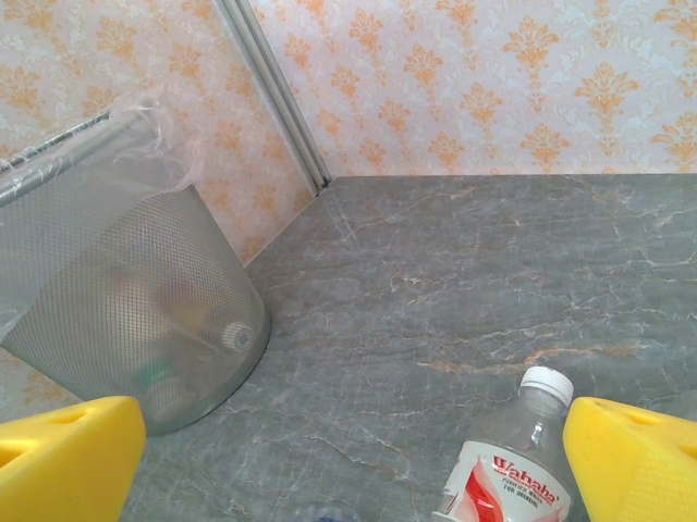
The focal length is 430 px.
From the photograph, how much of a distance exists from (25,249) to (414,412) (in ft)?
1.035

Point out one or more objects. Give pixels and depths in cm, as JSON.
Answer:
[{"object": "table", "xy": [457, 261], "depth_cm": 47.9}, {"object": "white-capped bottle", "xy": [521, 451], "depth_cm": 23.8}]

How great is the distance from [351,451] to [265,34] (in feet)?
2.098

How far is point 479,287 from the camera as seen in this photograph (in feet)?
1.432

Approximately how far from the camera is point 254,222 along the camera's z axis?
76.0cm

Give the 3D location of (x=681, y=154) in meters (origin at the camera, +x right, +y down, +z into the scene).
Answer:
(0.348, -0.109, 0.446)

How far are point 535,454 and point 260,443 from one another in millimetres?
251

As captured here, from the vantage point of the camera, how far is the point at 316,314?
1.654 ft

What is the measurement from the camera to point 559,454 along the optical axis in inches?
9.49

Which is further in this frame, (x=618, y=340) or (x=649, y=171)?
(x=649, y=171)

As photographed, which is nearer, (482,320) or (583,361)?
(583,361)

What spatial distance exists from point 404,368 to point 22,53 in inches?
22.20

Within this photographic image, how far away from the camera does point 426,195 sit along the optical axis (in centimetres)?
61.6

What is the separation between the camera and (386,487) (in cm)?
31.6

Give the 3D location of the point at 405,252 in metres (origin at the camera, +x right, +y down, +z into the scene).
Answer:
(0.066, -0.006, 0.530)

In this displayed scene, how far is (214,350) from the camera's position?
1.376 ft

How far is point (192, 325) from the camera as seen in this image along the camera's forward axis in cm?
40.3

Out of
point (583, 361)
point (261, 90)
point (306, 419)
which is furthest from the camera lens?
point (261, 90)
